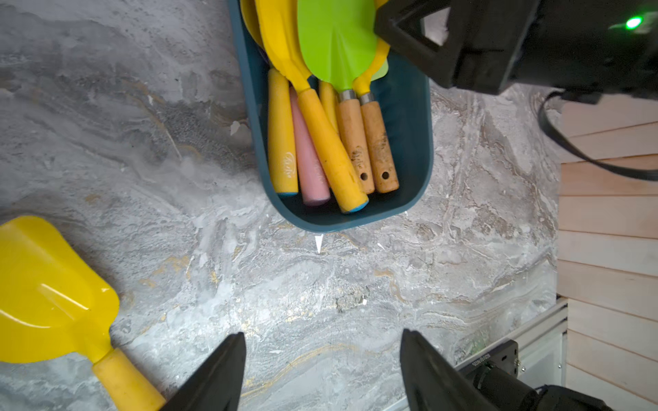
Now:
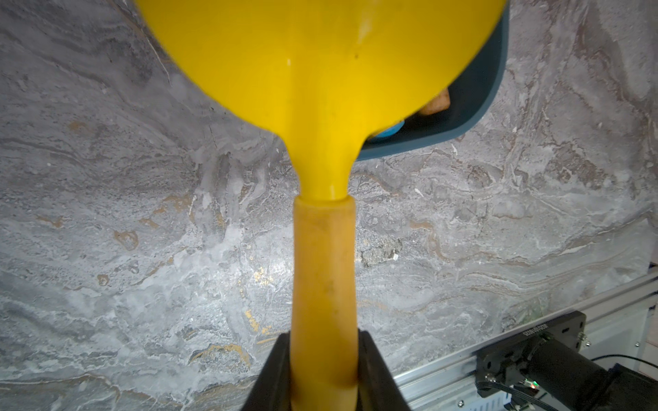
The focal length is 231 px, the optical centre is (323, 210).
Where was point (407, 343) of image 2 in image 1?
[378, 382]
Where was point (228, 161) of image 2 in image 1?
[225, 225]
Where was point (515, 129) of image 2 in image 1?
[447, 196]
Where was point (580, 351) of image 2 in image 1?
[518, 377]
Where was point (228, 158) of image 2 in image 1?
[225, 222]
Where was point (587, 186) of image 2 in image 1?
[502, 236]
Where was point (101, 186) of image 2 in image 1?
[106, 251]
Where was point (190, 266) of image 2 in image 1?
[182, 322]
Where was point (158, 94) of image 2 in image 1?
[170, 171]
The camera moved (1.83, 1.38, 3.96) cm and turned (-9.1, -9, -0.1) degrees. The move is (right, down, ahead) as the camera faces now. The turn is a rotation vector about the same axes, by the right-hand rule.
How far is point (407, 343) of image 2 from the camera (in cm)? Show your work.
Match in image 1: (378, 382)
Lens distortion: small, but non-square pixels can throw off triangulation
Depth ≈ 26.4 cm
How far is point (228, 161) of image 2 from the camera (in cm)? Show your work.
Match in image 1: (225, 225)
Lens distortion: small
Without the rotation = (225, 225) rotated by (9.1, 9, 0.1) degrees = (265, 188)
Disparity in x = 265 − 228 = 37 px
Pixels from centre = 265 − 323 = -58 px
Depth = (focal length × move right − pixels from centre × move ahead) ÷ disparity = (231 × 1.83 − (-58) × 3.96) ÷ 37 = (422.73 − (-229.68)) ÷ 37 = 652.41 ÷ 37 = 17.6 cm
